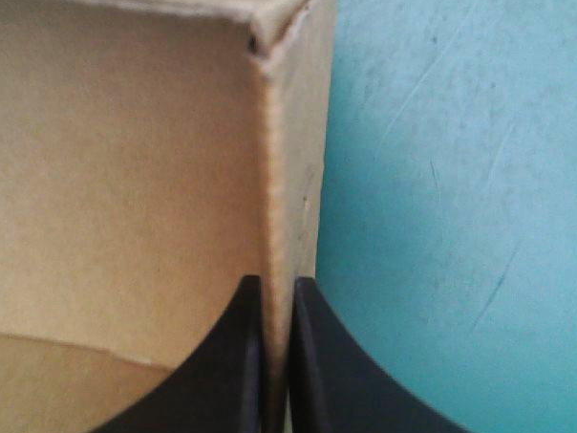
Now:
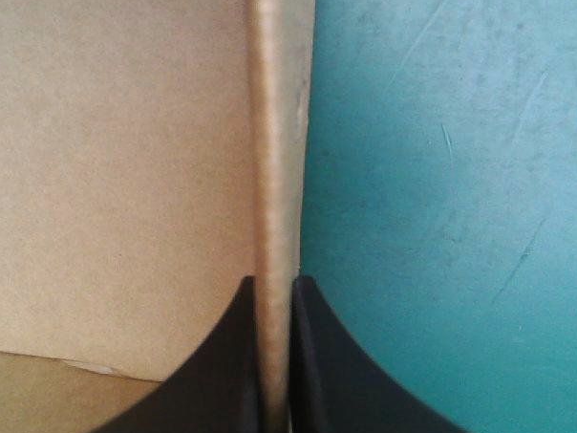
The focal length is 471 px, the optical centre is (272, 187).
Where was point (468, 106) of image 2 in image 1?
[453, 147]
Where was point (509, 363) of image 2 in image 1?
[490, 384]
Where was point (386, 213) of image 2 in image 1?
[382, 236]
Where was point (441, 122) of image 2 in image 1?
[431, 160]
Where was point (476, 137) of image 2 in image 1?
[459, 173]
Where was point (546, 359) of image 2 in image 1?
[523, 380]
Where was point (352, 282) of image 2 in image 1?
[350, 300]
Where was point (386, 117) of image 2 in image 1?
[385, 152]
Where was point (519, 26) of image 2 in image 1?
[492, 85]
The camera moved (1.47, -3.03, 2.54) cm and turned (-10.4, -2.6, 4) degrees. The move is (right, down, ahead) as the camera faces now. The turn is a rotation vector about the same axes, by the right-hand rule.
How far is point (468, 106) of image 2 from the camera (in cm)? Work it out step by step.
Match in image 1: (453, 147)
Lens distortion: small
With the camera's turn undone = (453, 147) rotated by (10.4, 2.6, -4) degrees = (479, 43)
Shift in y = 43 − 106 = -63 px
Pixels from centre = 43 − 187 = -144 px
Depth = (focal length × move down − pixels from centre × move ahead) / shift = (471 × (-3.03) − (-144) × 2.54) / (-63) = (-1427.13 − (-365.76)) / (-63) = -1061.37 / (-63) = 16.8 cm
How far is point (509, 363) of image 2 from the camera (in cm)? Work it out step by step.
Match in image 1: (490, 384)
Lens distortion: small
With the camera's turn undone = (490, 384) rotated by (10.4, 2.6, -4) degrees = (514, 277)
Shift in y = 277 − 363 = -86 px
Pixels from centre = 277 − 187 = 90 px
Depth = (focal length × move down − pixels from centre × move ahead) / shift = (471 × (-3.03) − 90 × 2.54) / (-86) = (-1427.13 − 228.6) / (-86) = -1655.73 / (-86) = 19.3 cm
